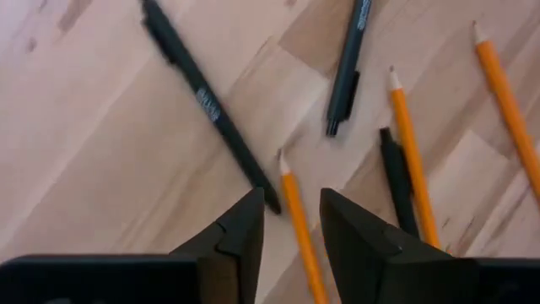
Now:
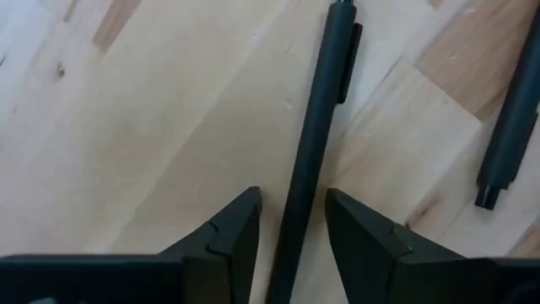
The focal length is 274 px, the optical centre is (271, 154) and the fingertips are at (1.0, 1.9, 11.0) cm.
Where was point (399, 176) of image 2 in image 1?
[274, 117]
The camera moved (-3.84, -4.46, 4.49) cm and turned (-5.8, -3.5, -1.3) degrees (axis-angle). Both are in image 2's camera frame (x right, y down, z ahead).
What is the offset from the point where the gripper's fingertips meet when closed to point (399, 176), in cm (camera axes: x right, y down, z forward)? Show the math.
Match in image 1: (274, 117)
Lens distortion: small
Without the rotation = (274, 117) rotated by (5.8, 3.5, 1.3) degrees = (292, 88)
Parallax in x = 292 − 399 = -107 px
Pixels from centre = 292 − 271 = 21 px
Depth = (focal length × move right − pixels from centre × move ahead) / parallax = (274 × (-3.84) − 21 × 4.49) / (-107) = (-1052.16 − 94.29) / (-107) = -1146.45 / (-107) = 10.7 cm
Right of the camera = (x − centre x) × depth / focal length = (399 − 271) × 10.7 / 274 = 5.0 cm
Down from the camera = (y − centre y) × depth / focal length = (176 − 154) × 10.7 / 274 = 0.9 cm
From the fingertips = (right, down, depth) − fingertips = (5.0, 0.9, 10.7) − (1.0, 1.9, 11.0) = (4.0, -1.0, -0.3) cm
Between the fingers? maybe
